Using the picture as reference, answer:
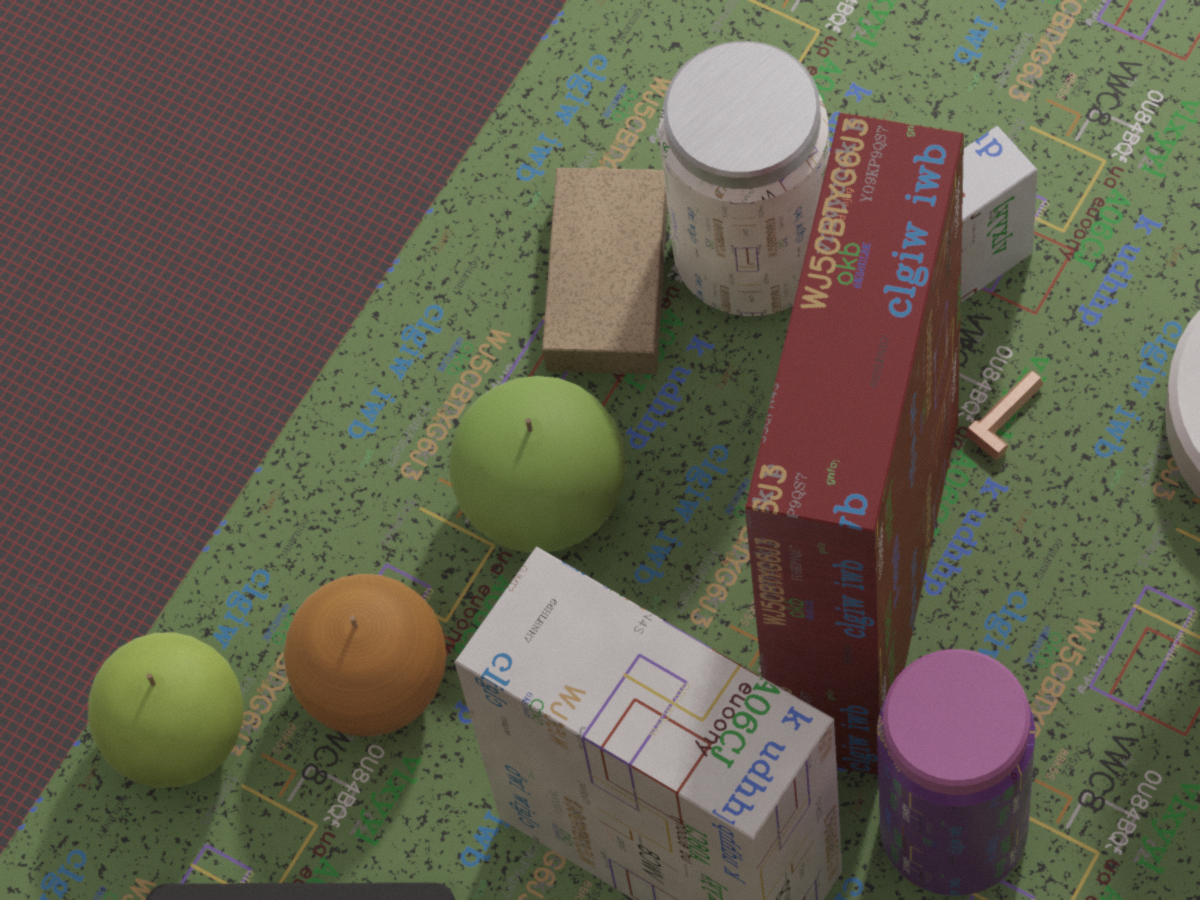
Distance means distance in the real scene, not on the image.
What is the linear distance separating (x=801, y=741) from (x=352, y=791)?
0.297m

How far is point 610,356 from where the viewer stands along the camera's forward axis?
189.5 centimetres

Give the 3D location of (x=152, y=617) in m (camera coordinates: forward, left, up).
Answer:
(2.878, 0.331, -0.124)

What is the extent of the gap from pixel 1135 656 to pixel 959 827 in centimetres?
17.7

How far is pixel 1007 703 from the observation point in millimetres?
1669

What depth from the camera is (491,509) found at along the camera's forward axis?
1822mm

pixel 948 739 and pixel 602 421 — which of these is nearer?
pixel 948 739

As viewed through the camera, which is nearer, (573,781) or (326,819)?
(573,781)

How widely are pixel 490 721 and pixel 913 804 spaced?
18.7cm

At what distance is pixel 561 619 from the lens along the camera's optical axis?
5.399 feet

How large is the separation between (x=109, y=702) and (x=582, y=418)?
10.07 inches

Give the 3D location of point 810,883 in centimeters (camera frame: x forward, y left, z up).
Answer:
(174.4, -9.4, -19.4)

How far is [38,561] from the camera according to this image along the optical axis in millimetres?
2905

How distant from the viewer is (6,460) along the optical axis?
2.942 meters

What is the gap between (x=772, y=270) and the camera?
187.3cm

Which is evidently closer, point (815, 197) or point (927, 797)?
point (927, 797)

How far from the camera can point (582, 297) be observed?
1903 mm

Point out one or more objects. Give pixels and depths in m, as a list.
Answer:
- jar [743,174]: 1.793 m
